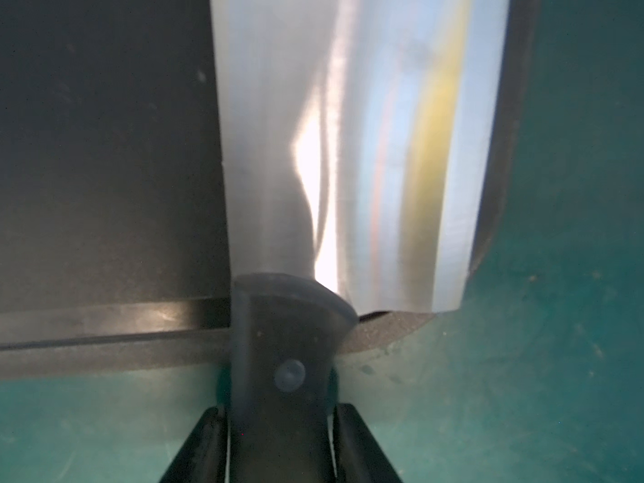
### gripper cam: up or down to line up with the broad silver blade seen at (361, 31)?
up

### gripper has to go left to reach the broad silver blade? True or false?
false

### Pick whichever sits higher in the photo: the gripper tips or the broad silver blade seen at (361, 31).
the broad silver blade seen at (361, 31)

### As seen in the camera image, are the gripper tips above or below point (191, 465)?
above

